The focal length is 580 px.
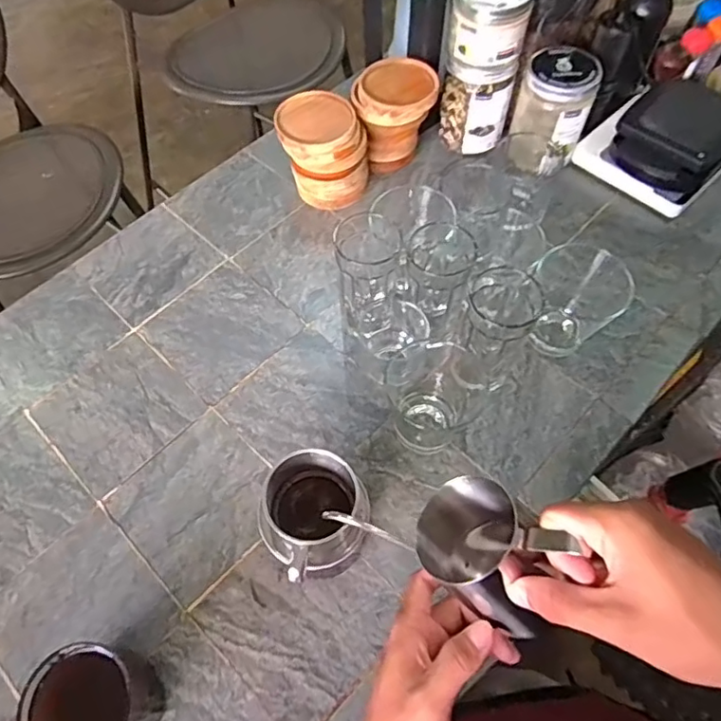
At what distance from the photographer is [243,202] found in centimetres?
80.0

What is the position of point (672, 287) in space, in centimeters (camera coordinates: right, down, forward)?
(37.7, -8.8, 72.1)

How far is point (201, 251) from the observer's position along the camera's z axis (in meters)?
0.75

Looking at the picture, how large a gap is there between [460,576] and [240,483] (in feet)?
0.90

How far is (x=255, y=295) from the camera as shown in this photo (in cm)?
71.5

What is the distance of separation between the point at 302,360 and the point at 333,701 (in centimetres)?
34.1

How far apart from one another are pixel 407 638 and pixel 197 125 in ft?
8.11

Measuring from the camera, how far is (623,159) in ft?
2.55

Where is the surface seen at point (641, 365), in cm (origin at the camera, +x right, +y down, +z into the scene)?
(31.6, 0.6, 66.9)

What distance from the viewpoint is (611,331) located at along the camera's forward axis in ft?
2.25

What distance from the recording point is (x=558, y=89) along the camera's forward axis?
0.71 meters

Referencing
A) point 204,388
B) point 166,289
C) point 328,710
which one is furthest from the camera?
point 166,289

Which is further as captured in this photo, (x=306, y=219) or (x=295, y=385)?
(x=306, y=219)

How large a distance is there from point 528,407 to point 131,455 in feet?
1.42

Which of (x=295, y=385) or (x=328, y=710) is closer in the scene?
(x=328, y=710)

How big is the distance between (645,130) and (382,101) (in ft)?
1.11

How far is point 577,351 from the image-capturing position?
670 millimetres

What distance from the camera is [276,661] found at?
51.5cm

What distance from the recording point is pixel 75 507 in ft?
1.92

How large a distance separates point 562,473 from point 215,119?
229.2 cm

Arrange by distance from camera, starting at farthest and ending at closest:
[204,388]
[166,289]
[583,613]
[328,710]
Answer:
1. [166,289]
2. [204,388]
3. [328,710]
4. [583,613]

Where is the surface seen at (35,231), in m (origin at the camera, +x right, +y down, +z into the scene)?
(-0.895, -0.357, 1.545)

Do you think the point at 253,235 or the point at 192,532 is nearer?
the point at 192,532
